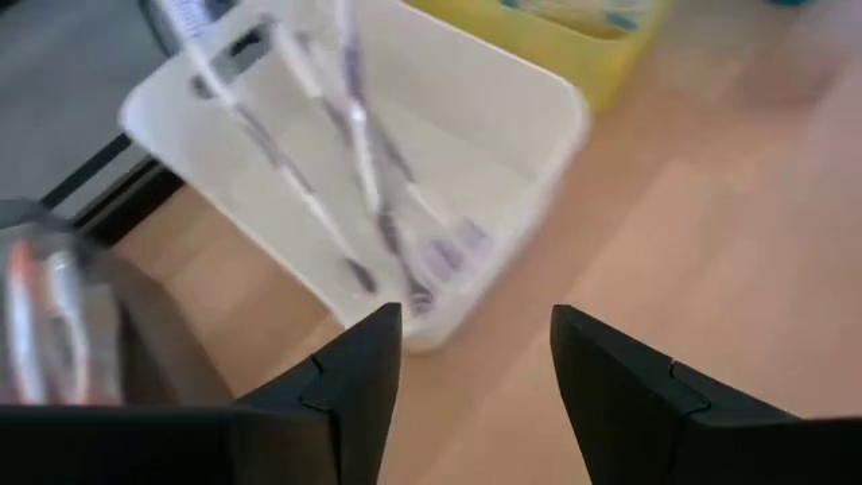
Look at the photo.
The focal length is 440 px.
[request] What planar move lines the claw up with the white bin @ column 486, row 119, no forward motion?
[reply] right 18 mm, then up 40 mm
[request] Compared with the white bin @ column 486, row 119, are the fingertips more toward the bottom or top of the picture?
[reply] bottom
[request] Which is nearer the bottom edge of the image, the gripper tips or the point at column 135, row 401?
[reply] the point at column 135, row 401
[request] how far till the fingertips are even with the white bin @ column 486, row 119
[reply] 152 mm
